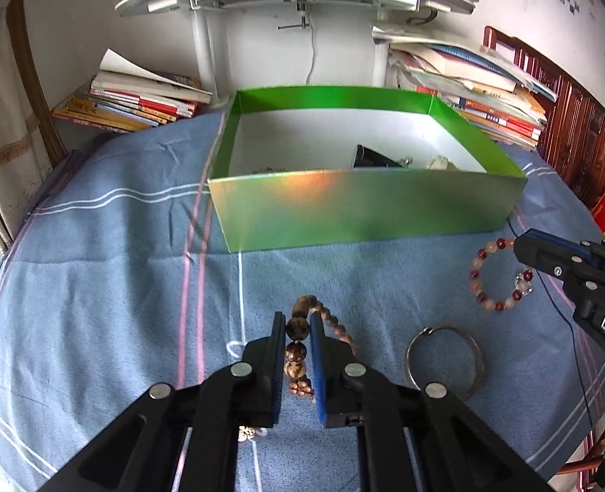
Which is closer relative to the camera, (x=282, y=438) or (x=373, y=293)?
(x=282, y=438)

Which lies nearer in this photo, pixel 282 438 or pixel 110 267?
pixel 282 438

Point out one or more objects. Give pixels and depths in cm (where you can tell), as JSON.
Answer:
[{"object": "green box", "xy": [364, 211], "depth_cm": 18.7}, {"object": "white desk post", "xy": [206, 44], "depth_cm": 35.3}, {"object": "metal ring bangle", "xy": [445, 361]}, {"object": "brown bead bracelet", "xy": [298, 330]}]

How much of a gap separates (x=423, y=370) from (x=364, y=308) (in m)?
0.06

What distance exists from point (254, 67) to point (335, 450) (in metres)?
0.62

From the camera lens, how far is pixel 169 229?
0.747ft

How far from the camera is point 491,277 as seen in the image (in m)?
0.19

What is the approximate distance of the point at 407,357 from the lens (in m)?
0.15

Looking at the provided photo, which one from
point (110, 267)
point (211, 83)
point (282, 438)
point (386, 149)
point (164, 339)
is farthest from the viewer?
point (211, 83)

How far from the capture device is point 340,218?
0.625 ft

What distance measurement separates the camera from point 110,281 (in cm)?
18.7

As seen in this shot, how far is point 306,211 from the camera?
7.14 inches

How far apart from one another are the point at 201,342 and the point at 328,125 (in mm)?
299

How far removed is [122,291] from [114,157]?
11.09 inches

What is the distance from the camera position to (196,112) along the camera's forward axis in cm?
39.8

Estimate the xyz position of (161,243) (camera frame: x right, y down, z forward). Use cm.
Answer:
(-12.8, -0.3, 21.6)

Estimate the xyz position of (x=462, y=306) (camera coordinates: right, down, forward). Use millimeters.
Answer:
(125, 47, 175)

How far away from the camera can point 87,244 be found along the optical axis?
21.7cm
